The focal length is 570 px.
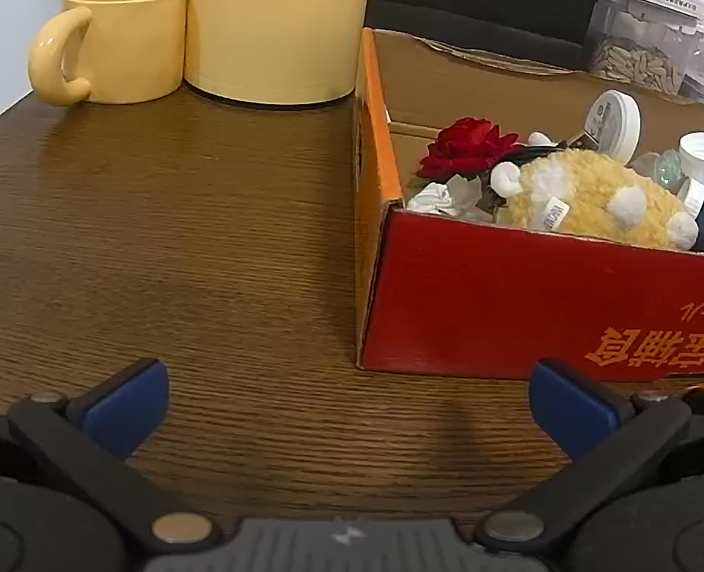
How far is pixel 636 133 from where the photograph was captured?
232 mm

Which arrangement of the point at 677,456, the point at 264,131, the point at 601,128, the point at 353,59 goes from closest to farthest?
1. the point at 677,456
2. the point at 601,128
3. the point at 264,131
4. the point at 353,59

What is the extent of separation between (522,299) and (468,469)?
0.059 m

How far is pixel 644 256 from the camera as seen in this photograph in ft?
0.553

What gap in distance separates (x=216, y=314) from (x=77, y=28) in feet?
0.761

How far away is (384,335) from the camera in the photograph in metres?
0.193

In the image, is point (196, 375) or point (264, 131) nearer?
point (196, 375)

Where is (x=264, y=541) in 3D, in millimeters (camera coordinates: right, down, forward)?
(-10, 29, 60)

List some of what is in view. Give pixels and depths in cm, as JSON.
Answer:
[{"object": "wooden table", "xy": [126, 247], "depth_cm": 24.3}, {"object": "yellow mug", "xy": [118, 42], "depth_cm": 33.2}, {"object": "red flower", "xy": [464, 148], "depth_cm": 29.5}]

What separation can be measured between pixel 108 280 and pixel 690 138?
0.984 feet

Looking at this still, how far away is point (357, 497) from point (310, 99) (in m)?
0.300

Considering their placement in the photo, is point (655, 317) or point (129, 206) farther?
point (129, 206)

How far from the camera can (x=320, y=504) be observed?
16.2cm

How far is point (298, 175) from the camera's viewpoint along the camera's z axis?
0.314 metres

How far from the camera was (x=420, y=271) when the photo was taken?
0.174 m

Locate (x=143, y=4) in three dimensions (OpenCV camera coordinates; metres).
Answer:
(-0.139, -0.182, 0.323)

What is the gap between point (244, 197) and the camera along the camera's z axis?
0.289 m

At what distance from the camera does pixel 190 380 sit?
19.2 centimetres
